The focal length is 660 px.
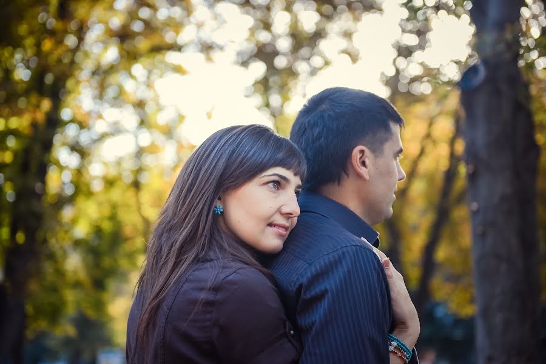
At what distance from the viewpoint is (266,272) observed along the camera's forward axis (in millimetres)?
2564

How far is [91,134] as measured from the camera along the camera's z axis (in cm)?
1382

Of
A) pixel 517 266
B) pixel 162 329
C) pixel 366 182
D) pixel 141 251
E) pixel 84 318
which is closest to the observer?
pixel 162 329

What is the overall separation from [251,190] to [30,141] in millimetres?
9495

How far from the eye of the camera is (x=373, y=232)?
2.99m

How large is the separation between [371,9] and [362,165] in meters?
9.76

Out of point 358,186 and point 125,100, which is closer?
point 358,186

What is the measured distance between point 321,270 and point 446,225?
1497 centimetres

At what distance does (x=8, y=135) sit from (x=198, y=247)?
9787mm

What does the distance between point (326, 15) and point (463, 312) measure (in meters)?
9.01

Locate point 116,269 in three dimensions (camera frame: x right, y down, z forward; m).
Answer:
(-5.47, 3.07, 22.97)

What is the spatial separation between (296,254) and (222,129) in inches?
26.3

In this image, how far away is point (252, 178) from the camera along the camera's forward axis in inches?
106

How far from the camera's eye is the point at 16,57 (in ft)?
37.5

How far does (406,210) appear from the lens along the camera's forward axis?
52.2ft

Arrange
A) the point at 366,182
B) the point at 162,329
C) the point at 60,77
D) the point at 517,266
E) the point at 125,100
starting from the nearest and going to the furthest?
1. the point at 162,329
2. the point at 366,182
3. the point at 517,266
4. the point at 60,77
5. the point at 125,100

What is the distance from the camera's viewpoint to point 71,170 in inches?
528

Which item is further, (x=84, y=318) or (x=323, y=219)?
(x=84, y=318)

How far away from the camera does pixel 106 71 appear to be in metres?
12.6

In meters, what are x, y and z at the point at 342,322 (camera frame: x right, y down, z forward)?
(0.25, 0.50, 2.32)

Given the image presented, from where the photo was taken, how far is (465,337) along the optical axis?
73.2 ft

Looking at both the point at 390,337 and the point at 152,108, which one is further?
the point at 152,108

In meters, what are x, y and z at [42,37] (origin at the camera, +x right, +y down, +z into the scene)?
(-3.81, -2.39, 10.83)
